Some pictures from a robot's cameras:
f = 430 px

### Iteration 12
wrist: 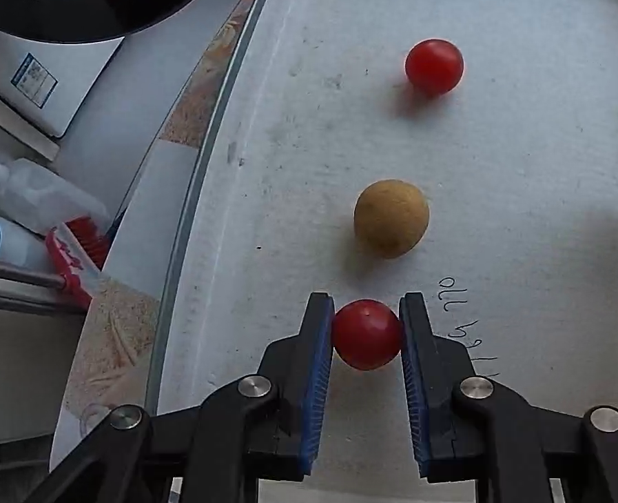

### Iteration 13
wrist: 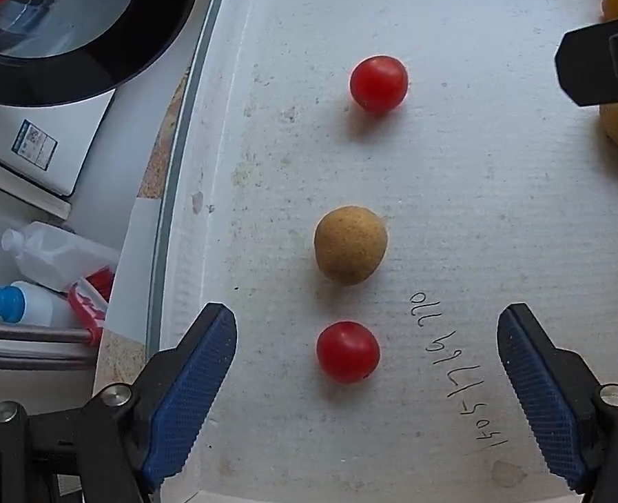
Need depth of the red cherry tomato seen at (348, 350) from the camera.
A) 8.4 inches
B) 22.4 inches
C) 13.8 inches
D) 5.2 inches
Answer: D
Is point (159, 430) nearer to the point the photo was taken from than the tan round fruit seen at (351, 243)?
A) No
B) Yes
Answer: B
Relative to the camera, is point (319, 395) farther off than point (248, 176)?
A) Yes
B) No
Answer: B
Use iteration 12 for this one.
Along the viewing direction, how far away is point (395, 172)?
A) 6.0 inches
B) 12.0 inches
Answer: A
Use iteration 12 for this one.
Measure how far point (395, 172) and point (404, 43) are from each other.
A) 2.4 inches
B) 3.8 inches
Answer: A
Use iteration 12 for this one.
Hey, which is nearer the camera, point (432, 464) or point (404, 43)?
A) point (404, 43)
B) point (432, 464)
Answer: B
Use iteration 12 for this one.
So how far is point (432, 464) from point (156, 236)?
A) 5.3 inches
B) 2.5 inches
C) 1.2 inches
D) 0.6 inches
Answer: A
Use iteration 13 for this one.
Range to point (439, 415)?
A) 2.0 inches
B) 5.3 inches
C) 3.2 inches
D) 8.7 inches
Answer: B
